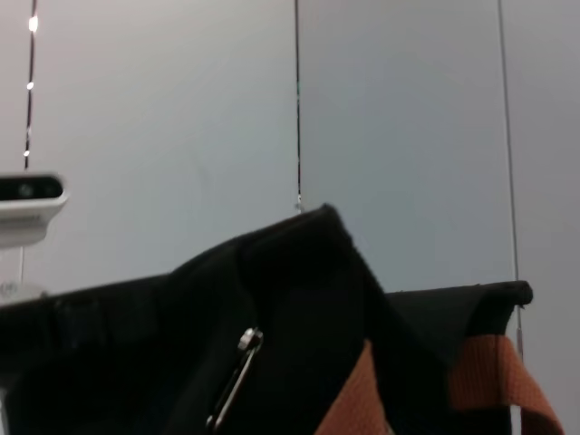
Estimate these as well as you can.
Depth-wise, the point at column 555, row 317 or the point at column 410, row 65: which comes first? Answer in a sentence.
I'd say the point at column 555, row 317.

I want to know how far the point at column 316, row 63 is from the camera. Answer in a sentence.
It's about 91.7 cm away.

Say how far the point at column 103, row 181 is from the pale grey panelled wall at column 399, row 136. Tell me briefly.
Somewhere around 41.3 cm.

